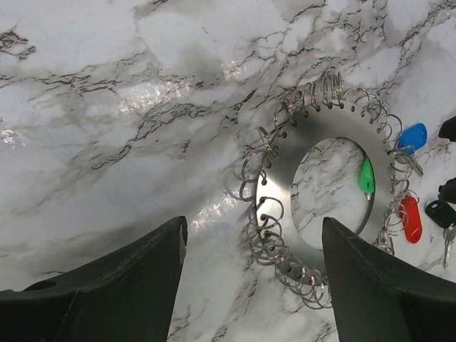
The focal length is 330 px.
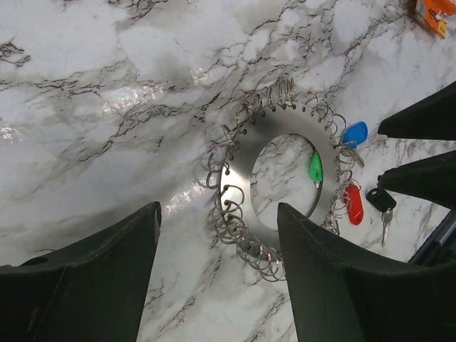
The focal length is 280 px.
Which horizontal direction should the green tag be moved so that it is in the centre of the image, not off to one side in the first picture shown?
left
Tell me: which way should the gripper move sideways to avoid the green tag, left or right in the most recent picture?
left
